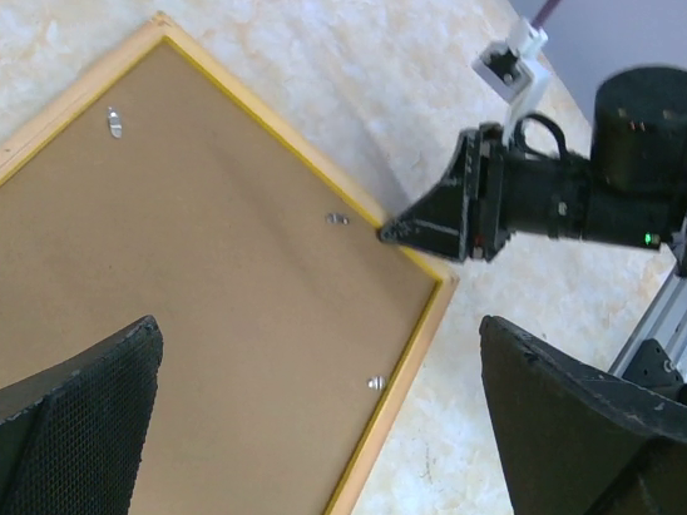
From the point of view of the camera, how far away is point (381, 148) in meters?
0.52

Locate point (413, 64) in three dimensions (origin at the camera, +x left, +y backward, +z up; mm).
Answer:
(-72, -570, 202)

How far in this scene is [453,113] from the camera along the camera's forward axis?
580 millimetres

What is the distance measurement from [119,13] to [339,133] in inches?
8.05

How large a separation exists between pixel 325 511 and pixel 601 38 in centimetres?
65.6

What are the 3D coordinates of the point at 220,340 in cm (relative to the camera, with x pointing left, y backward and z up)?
(8.8, -38.3, -5.9)

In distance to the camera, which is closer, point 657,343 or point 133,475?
point 133,475

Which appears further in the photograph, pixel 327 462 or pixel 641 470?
pixel 327 462

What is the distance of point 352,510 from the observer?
15.93 inches

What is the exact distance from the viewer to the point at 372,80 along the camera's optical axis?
0.54m

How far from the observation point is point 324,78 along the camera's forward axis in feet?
1.65

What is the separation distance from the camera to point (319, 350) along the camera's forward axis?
420 mm

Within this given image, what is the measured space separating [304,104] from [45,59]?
208mm

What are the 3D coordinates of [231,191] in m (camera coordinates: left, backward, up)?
(0.088, -0.420, 0.052)

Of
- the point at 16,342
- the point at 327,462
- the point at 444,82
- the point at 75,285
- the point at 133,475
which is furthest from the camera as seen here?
the point at 444,82

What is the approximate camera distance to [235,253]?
406 mm

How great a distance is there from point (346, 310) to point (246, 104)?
190 millimetres

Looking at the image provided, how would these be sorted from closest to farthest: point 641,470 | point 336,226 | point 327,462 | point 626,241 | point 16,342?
1. point 641,470
2. point 16,342
3. point 626,241
4. point 327,462
5. point 336,226

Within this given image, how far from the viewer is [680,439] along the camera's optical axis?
0.226 feet

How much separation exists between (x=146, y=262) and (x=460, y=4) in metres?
0.49

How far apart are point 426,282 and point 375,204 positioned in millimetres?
85

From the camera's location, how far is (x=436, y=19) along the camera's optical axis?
0.61 metres
